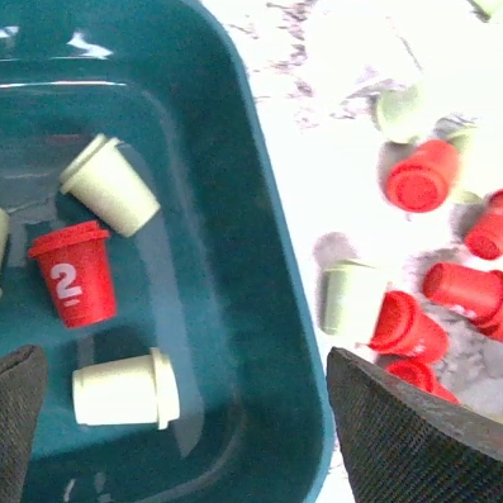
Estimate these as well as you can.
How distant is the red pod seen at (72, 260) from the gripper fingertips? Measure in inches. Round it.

3

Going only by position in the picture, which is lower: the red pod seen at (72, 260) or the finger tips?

the finger tips

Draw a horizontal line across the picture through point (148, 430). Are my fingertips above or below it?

above

